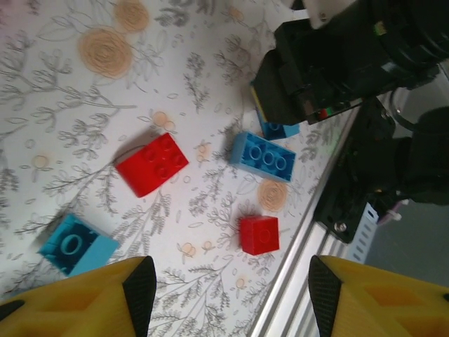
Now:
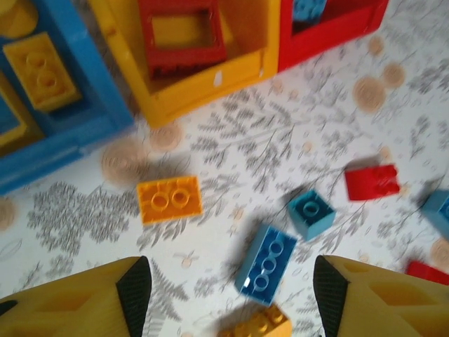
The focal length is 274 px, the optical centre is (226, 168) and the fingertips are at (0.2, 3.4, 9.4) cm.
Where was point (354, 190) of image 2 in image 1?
[138, 183]
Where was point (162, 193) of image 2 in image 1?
out of view
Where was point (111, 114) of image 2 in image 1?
out of view
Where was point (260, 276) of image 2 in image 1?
out of view
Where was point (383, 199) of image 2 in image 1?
[180, 173]
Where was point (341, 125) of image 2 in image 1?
[81, 108]
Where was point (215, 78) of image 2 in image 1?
out of view
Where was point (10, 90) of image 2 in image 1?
out of view
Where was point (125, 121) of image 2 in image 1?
out of view
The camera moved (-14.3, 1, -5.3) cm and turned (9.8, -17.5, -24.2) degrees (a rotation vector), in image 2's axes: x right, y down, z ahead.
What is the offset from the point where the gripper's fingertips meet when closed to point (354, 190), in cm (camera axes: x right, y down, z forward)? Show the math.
In image 1: (138, 183)
Lens distortion: small
Without the rotation = (138, 183) rotated by (-9.8, 17.5, 24.2) degrees = (214, 209)
Disparity in x = 214 - 354 = -140 px
Pixels from centre = 214 - 226 = -12 px
Depth = (focal length * move right - pixels from centre * move ahead) / disparity = (274 * (-14.3) - (-12) * (-5.3)) / (-140) = (-3918.2 - 63.6) / (-140) = -3981.8 / (-140) = 28.4 cm
Right of the camera = (x - centre x) * depth / focal length = (354 - 226) * 28.4 / 274 = 13.3 cm
Down from the camera = (y - centre y) * depth / focal length = (190 - 168) * 28.4 / 274 = 2.3 cm
Offset = (right, down, depth) - fingertips = (13.3, 2.3, 28.4) - (0.2, 3.4, 9.4) = (13.1, -1.1, 19.0) cm
Would the fingertips close on that exact spot? no
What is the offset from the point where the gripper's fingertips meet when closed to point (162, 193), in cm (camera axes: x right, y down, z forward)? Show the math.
In image 1: out of view, so can't triangulate
Depth by eye ≈ 21.3 cm
Right of the camera = (x - centre x) * depth / focal length = (162 - 226) * 21.3 / 274 = -5.0 cm
Down from the camera = (y - centre y) * depth / focal length = (193 - 168) * 21.3 / 274 = 1.9 cm
Offset = (right, down, depth) - fingertips = (-5.0, 1.9, 21.3) - (0.2, 3.4, 9.4) = (-5.2, -1.5, 11.9) cm
Would the fingertips close on that exact spot? no
